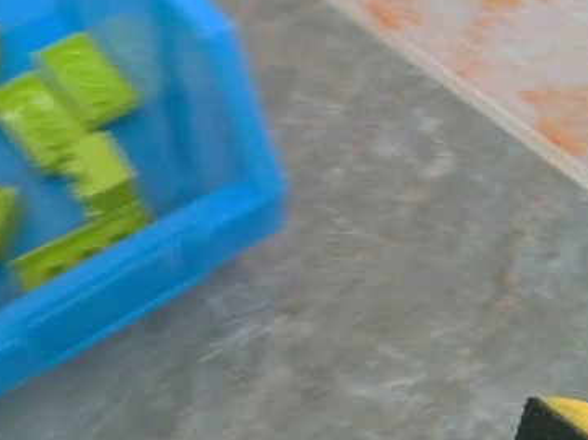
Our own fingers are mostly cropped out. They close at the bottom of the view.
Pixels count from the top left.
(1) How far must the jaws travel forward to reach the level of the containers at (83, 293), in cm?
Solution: About 12.0 centimeters.
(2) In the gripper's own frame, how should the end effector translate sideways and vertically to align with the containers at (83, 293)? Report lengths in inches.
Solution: Left: 1.7 inches; down: 2.4 inches.
